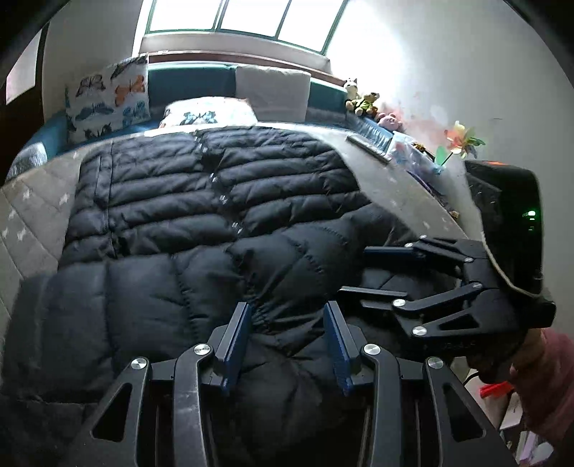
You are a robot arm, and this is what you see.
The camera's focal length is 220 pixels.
**In this picture, how far from the camera is the surface at (209,180), in metres?**
0.284 m

**Depth of the surface at (273,272) minus depth of the surface at (207,348), in metres?**
0.108 m

**How much farther into the scene does the surface at (339,74) lie than the surface at (146,173), in metres?**
1.839 m

**For this image, determine the depth of the surface at (310,102). In metres, please.**
1.727 m

**depth of the surface at (470,219)
In metres, please.**
1.348 m

